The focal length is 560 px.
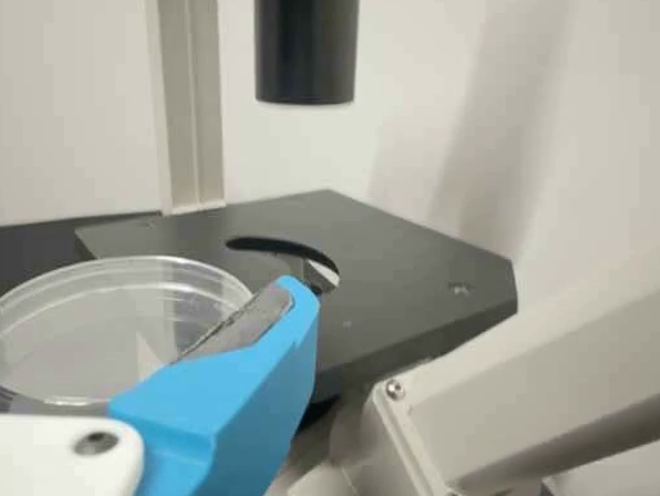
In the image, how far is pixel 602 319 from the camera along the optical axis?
138mm

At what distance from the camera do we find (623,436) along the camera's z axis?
0.470 feet

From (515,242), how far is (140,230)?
271 mm

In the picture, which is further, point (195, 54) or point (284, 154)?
point (284, 154)

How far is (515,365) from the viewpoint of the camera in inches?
6.30

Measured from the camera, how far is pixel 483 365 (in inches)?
6.72

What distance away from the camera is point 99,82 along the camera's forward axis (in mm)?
841

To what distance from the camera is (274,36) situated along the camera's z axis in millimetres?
231

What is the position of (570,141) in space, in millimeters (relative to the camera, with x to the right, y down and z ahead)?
(160, -71, 383)

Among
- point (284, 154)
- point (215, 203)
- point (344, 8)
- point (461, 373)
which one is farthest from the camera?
point (284, 154)

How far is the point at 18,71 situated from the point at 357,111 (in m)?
0.553

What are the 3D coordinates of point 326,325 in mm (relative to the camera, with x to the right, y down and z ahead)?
(-1, 31, 223)

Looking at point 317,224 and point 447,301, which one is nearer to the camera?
point 447,301

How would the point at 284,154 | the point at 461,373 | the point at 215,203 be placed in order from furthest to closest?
1. the point at 284,154
2. the point at 215,203
3. the point at 461,373

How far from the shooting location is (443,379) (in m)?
0.188

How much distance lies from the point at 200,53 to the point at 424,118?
209 millimetres

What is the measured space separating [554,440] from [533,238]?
0.283m

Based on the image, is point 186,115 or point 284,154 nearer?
point 186,115

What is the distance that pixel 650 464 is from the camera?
1.178 ft

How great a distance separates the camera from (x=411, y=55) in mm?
479

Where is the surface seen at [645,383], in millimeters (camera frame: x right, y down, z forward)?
(71, 31, 132)

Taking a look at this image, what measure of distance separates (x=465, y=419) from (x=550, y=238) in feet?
0.865

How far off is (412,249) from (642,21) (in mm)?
193
